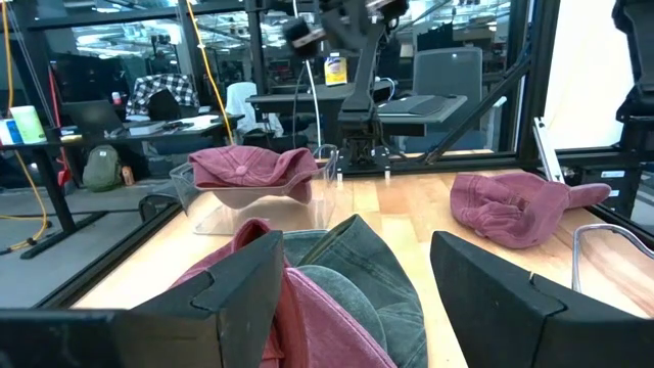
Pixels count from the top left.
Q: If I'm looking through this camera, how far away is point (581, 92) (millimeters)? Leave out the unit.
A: 700
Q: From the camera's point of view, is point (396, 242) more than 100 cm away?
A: no
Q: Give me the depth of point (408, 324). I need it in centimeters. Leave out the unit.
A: 30.4
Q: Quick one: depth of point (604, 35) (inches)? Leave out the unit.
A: 25.9
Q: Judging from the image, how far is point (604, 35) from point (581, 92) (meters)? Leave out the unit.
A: 0.112
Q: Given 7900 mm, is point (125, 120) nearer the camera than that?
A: yes
